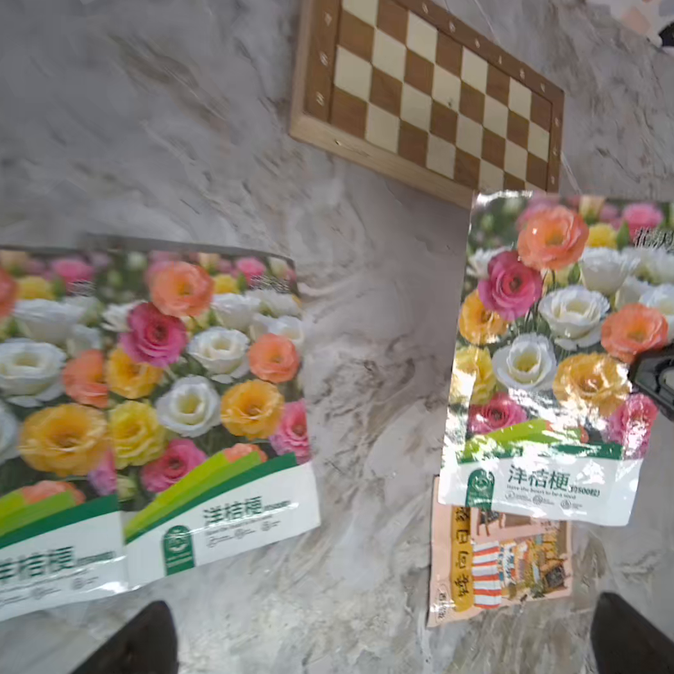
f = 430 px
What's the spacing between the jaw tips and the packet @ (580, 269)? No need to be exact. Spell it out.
Nineteen centimetres
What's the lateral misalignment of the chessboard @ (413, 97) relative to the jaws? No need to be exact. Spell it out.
Right by two centimetres
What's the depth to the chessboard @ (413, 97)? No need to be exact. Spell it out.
Thirty-one centimetres
